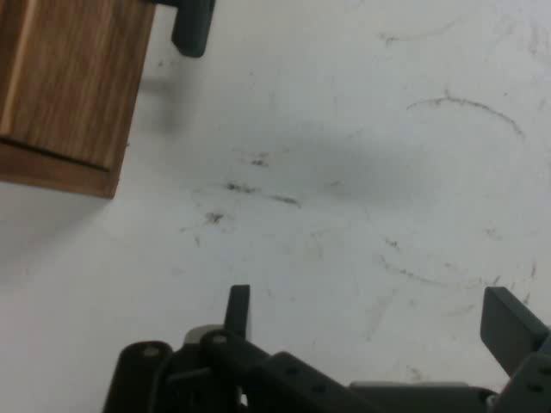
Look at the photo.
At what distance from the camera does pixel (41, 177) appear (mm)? 255 mm.
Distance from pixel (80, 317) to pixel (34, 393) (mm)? 57 mm.
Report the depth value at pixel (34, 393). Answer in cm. 33.6 cm.
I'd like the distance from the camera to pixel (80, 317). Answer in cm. 33.5 cm.
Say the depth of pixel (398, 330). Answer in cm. 31.5 cm.
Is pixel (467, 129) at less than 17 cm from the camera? Nope.
